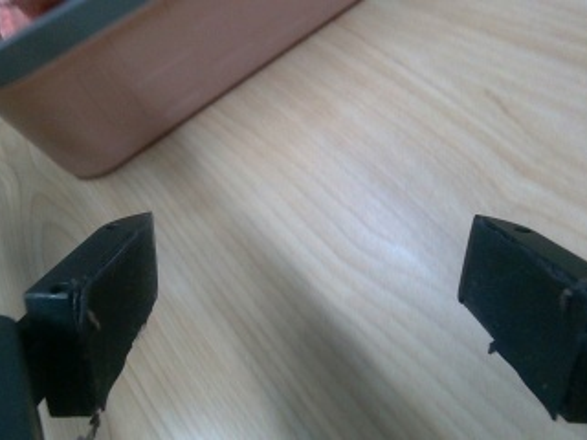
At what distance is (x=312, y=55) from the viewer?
0.253 metres

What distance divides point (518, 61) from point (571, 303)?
0.630 ft

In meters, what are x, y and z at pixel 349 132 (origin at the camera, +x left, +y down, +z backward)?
(-0.029, -0.046, -0.213)

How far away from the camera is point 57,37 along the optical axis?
0.541 feet

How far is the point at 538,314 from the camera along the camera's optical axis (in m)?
0.075

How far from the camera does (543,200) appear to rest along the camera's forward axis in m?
0.171

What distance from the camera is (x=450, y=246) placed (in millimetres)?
168

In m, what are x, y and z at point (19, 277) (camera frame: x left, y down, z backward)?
(0.147, 0.031, -0.203)

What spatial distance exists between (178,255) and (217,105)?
0.104 m

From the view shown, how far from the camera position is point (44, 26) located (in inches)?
6.26

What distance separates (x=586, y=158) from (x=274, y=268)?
0.142 meters

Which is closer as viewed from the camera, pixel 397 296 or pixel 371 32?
pixel 397 296

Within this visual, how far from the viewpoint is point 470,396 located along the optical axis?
0.453 ft

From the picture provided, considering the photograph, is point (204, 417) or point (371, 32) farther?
point (371, 32)

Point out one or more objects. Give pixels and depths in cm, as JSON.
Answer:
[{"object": "tray", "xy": [156, 83], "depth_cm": 21.2}]

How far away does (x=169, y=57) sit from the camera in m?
0.207

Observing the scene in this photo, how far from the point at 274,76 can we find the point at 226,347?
0.168 metres

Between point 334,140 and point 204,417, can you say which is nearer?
point 204,417
